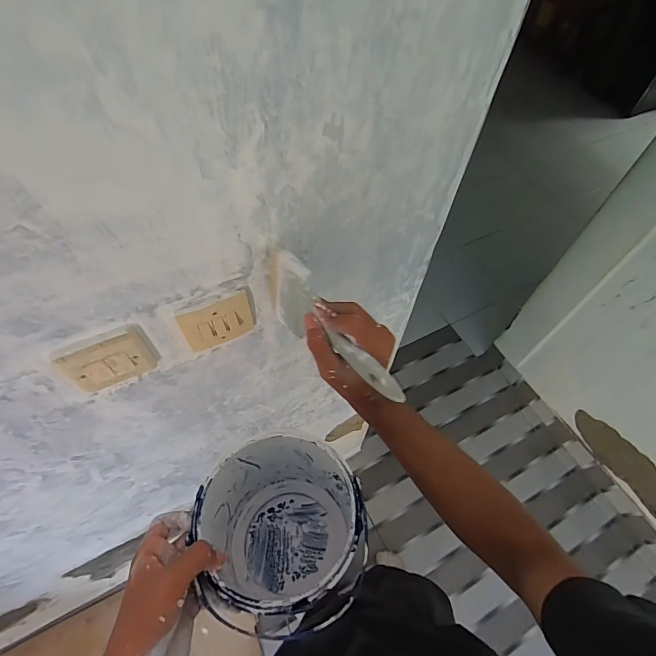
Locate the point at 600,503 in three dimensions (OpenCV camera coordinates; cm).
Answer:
(115.9, 74.5, 162.2)

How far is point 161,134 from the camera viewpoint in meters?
0.262

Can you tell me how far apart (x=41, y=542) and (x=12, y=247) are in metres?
0.712

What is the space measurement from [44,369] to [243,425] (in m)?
0.407

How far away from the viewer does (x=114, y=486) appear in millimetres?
672

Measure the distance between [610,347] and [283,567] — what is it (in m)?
1.387

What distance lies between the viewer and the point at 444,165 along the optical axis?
0.427 metres

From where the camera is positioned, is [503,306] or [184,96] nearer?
[184,96]

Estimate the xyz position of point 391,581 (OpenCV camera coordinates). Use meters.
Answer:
(0.100, 0.399, 0.599)

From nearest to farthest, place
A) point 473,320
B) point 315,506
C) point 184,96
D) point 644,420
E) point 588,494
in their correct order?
point 184,96 < point 315,506 < point 644,420 < point 588,494 < point 473,320

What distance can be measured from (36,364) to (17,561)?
2.108 feet

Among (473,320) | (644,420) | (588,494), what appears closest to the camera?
(644,420)

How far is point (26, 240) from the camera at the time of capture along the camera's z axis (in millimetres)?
275

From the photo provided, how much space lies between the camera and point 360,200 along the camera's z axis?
40.3 cm

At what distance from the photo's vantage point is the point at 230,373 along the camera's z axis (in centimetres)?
56.3

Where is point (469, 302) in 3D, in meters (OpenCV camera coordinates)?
(0.840, -0.149, 2.265)

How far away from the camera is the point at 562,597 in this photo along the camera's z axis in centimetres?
30.9

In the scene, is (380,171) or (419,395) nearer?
(380,171)

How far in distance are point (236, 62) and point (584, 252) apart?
1393mm

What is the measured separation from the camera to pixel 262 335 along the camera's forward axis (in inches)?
20.48

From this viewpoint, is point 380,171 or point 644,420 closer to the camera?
point 380,171

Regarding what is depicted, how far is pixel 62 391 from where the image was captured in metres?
0.421

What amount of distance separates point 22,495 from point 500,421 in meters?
1.754
